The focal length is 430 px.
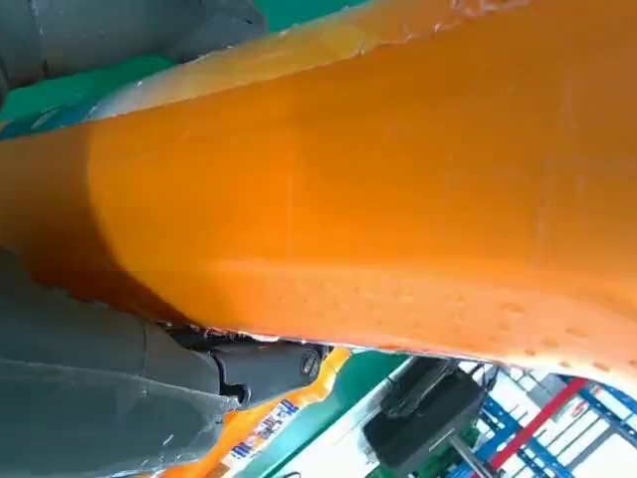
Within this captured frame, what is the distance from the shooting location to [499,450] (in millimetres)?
2375

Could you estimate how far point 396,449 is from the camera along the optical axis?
2.929ft

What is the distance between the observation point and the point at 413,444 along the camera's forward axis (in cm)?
88.4

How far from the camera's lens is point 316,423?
0.74 meters

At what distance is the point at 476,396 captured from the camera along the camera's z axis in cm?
91.5

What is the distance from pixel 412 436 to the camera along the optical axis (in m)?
0.88

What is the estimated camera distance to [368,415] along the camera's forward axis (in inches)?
36.02

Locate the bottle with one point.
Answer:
(413, 200)
